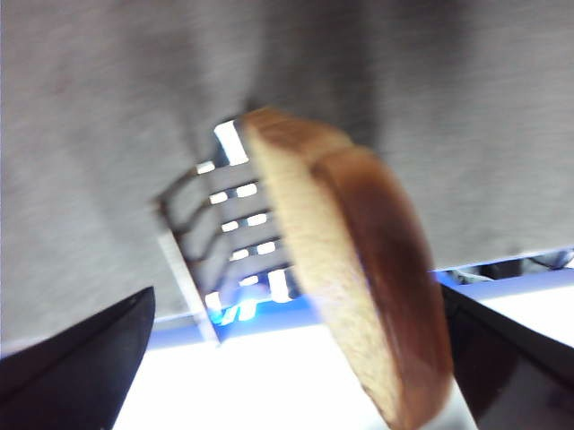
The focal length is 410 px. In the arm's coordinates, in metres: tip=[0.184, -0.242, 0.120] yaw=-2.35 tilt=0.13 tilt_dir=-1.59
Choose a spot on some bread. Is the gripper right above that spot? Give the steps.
Bread: pixel (353, 239)
Where the gripper would land: (277, 220)
Offset right in the image ≈ 0.013 m
Offset up in the image ≈ 0.028 m (as if seen from straight overhead; perspective puts the point's pixel below the landing spot)
Image right, in the arm's axes = (cos(yaw), sin(yaw)) = (cos(-2.35), sin(-2.35)) = (-0.703, -0.711)
Image up, in the arm's axes = (-sin(yaw), cos(yaw)) = (0.711, -0.703)
Move = offset right × image right + offset up × image up = 0.013 × (-0.703, -0.711) + 0.028 × (0.711, -0.703) = (0.011, -0.029) m
New position = tip + move = (0.184, -0.242) + (0.011, -0.029) = (0.195, -0.271) m
Length of the move = √(0.011² + (-0.029)²) = 0.031 m
Lined up (within 0.02 m)? 0.031 ≥ 0.02, so no
